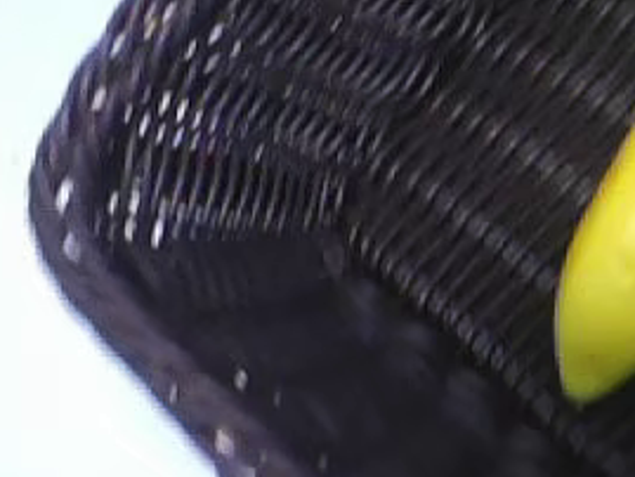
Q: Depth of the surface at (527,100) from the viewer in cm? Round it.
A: That's 29cm.
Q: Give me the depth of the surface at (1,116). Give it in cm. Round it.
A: 34cm.
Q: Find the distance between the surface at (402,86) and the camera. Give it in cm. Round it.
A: That's 30cm.
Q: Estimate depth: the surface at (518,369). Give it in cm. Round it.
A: Roughly 29cm.
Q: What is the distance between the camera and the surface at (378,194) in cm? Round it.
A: 30cm or so.
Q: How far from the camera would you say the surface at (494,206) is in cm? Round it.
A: 29cm from the camera.
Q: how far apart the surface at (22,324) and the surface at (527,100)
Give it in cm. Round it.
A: About 15cm, straight-line.
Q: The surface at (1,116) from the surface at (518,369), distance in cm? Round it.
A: About 16cm apart.
